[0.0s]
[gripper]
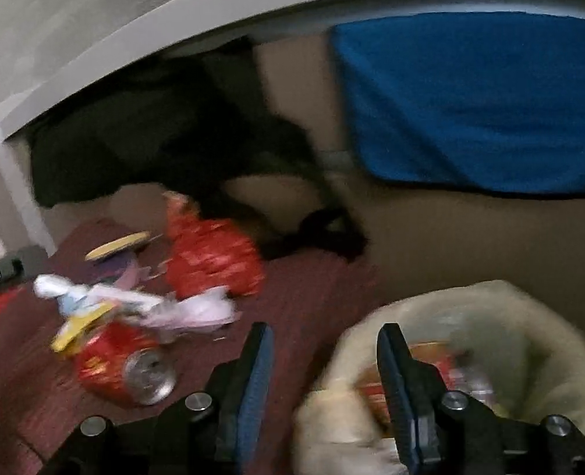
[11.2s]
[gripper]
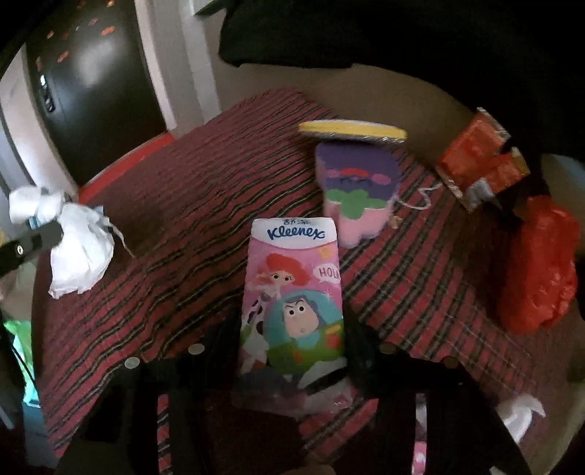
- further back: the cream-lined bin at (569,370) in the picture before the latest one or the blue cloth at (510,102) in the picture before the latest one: the blue cloth
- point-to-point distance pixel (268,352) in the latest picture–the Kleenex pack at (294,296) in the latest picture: 2.8 cm
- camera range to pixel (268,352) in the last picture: 8.8 cm
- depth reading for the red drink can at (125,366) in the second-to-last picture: 26.4 cm
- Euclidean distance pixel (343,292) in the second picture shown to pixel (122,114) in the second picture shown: 215.0 cm
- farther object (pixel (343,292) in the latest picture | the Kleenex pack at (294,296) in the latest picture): pixel (343,292) in the latest picture
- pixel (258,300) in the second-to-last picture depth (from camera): 38.1 cm
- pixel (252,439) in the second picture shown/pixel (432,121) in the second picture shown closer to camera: pixel (252,439) in the second picture shown
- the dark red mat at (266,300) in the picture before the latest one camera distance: 37.7 cm
